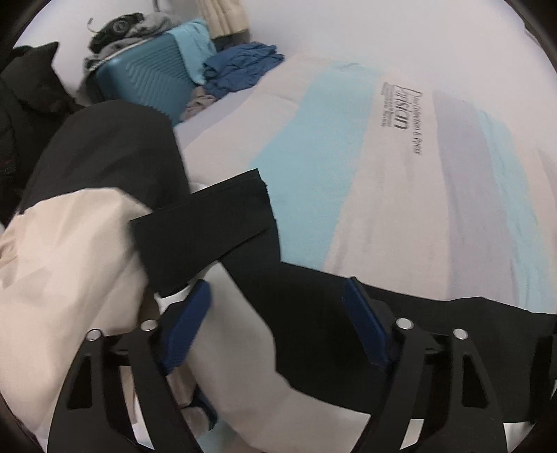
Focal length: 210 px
[INFO] larger camera distance pixel column 169, row 306 or pixel column 383, row 151: Pixel column 383, row 151.
[INFO] camera range to pixel column 341, row 230: 0.23 meters.
[INFO] pixel column 179, row 242-to-pixel column 431, row 173 depth gap: 0.16 meters.
[INFO] less depth (pixel column 334, row 348 vs pixel column 171, row 307): Pixel column 171, row 307.
[INFO] range pixel column 334, row 348 to pixel column 179, row 242: 0.14 meters.
[INFO] estimated 3D distance, pixel column 171, row 307 to pixel column 383, row 151: 0.34 meters.
[INFO] Euclidean pixel column 431, row 173–pixel column 169, row 306: 0.36 meters.
